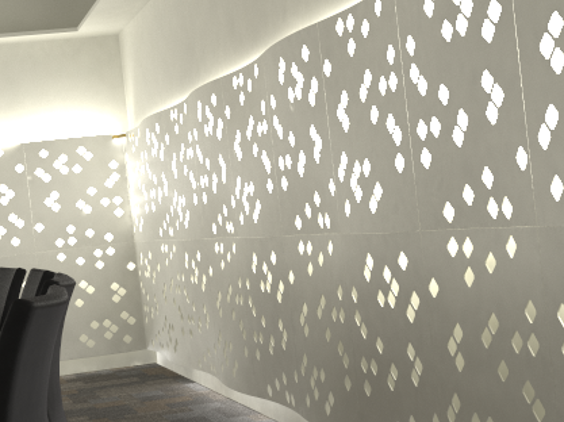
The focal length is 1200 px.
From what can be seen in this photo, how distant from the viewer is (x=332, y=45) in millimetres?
3642

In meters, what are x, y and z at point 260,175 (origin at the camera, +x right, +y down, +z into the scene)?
(-0.08, -0.13, 4.45)

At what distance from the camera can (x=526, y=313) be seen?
106 inches

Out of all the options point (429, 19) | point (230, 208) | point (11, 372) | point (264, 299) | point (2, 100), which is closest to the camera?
point (11, 372)

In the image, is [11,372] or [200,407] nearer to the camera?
[11,372]

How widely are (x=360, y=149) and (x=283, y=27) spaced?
0.94 metres

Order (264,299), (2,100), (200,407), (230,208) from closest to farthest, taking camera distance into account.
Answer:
1. (264,299)
2. (230,208)
3. (200,407)
4. (2,100)

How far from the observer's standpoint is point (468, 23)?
276 cm

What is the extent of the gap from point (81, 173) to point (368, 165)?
3.70m

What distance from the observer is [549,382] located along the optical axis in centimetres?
260

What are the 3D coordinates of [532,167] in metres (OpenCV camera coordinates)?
(0.52, -0.09, 2.58)

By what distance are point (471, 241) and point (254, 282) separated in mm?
1838

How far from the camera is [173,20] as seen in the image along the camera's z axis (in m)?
5.84

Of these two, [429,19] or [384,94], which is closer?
[429,19]

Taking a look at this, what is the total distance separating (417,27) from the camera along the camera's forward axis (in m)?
3.02

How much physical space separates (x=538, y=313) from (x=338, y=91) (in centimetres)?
121

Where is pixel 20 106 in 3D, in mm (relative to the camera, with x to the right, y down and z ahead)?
(-1564, -631, 7095)

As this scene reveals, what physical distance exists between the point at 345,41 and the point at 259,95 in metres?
0.91

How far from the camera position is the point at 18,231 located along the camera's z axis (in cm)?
692

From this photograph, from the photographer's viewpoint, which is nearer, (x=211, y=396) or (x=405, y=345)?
(x=405, y=345)

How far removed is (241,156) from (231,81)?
0.30m

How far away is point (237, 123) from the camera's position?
472 centimetres

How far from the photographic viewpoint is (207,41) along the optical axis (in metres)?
5.27
